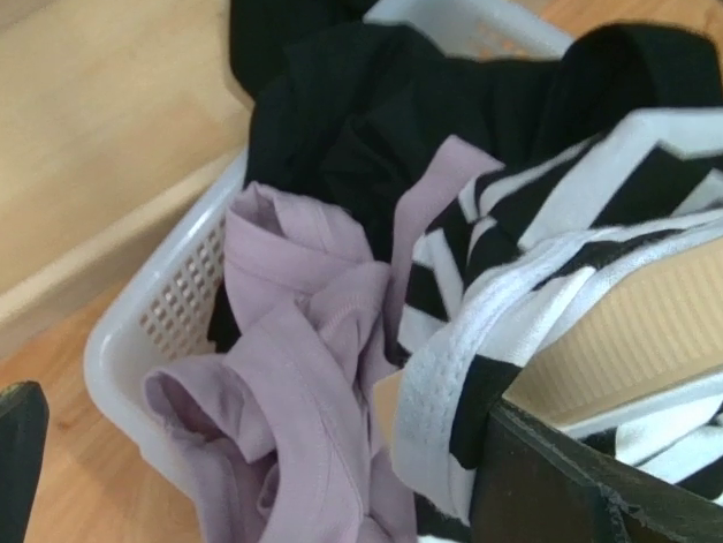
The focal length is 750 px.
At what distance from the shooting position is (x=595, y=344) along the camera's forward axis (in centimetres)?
15.8

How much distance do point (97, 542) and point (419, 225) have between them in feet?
0.92

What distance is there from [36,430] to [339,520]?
221mm

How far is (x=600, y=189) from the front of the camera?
26.7cm

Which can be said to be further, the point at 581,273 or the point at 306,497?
the point at 306,497

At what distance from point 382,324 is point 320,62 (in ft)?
0.57

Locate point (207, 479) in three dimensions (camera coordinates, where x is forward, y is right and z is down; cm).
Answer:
(35.1, -7.5, 10.0)

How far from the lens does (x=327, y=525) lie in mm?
330

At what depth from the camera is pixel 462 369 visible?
0.15m

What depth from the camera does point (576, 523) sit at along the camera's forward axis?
0.317ft

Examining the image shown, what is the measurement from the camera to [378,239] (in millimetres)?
410

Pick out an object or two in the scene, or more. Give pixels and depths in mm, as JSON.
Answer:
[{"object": "white strap", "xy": [451, 390], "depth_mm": 146}, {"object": "lavender garment", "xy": [303, 408], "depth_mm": 330}, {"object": "white laundry basket", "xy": [147, 339], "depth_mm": 416}]

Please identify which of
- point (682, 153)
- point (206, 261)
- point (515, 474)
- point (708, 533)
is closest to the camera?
point (708, 533)

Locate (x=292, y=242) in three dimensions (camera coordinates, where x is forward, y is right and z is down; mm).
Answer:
(415, -39, -16)

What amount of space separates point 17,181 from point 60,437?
0.19 metres

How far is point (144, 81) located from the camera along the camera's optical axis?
1.799 feet

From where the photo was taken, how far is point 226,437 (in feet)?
1.23

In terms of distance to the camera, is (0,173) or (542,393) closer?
(542,393)
